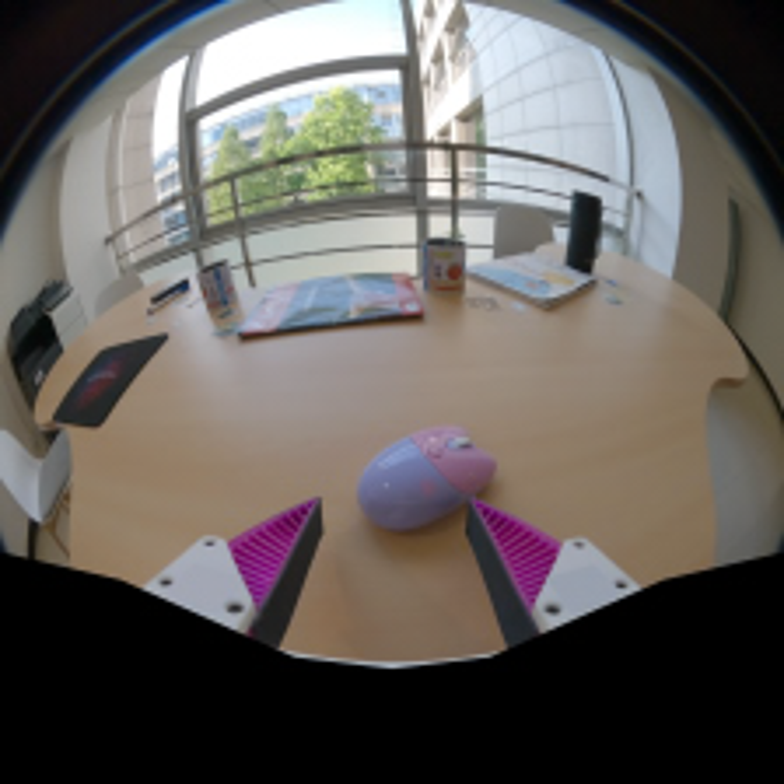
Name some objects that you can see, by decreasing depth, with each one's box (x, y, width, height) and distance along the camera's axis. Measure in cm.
white chair: [494, 203, 59, 56], 121.0 cm
black cylindrical speaker: [567, 192, 35, 81], 51.3 cm
book: [466, 252, 129, 56], 50.8 cm
printed tin can: [200, 259, 42, 67], 49.8 cm
book: [238, 273, 186, 67], 47.3 cm
printed tin can: [424, 238, 42, 52], 44.4 cm
purple and pink computer mouse: [357, 427, 140, 105], 18.5 cm

